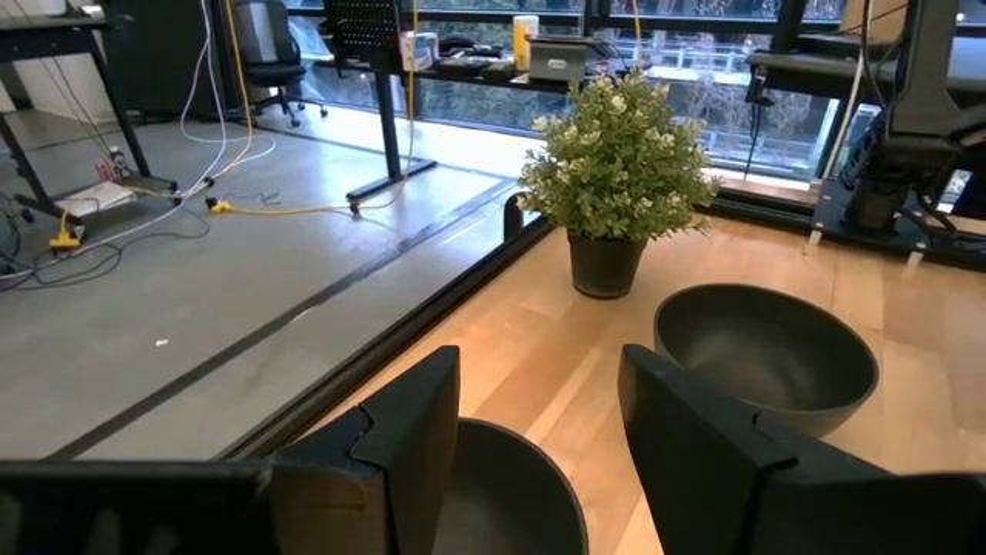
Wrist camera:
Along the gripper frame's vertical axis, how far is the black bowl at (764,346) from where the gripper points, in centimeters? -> 14.5 centimeters down
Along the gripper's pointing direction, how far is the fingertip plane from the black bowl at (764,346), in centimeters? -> 29.2 centimeters
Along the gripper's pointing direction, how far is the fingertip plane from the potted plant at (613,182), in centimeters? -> 34.7 centimeters
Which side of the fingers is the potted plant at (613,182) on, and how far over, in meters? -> 0.091 meters to the right
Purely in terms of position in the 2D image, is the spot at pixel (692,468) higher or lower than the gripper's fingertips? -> lower
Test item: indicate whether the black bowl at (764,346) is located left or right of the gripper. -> right
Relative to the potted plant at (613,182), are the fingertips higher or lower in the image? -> lower
